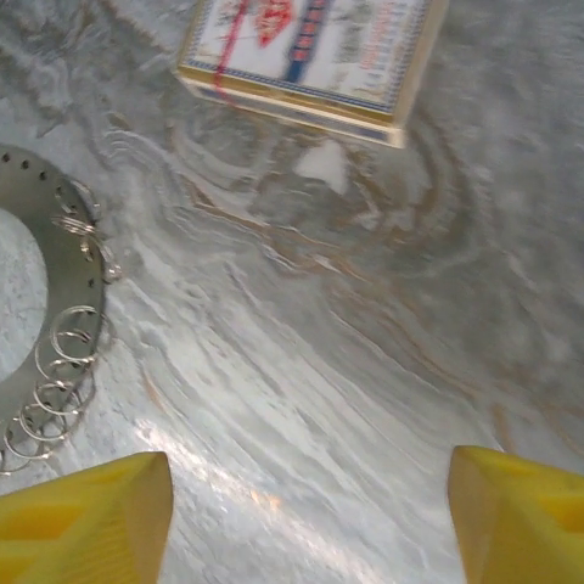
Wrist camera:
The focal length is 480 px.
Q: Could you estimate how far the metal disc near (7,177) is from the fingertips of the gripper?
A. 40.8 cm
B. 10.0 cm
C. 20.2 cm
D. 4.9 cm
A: C
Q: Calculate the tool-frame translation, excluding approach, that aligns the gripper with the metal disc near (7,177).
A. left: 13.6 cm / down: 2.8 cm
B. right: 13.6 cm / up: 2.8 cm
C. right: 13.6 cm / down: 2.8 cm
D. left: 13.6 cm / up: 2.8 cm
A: D
